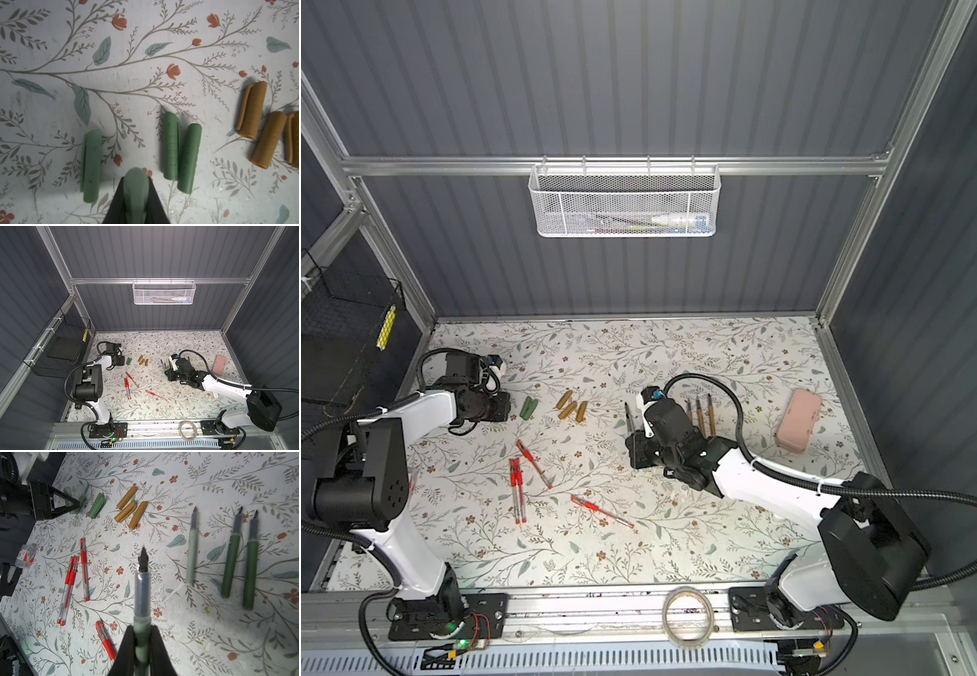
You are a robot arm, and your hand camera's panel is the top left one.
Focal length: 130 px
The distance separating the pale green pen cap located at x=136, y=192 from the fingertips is two centimetres.
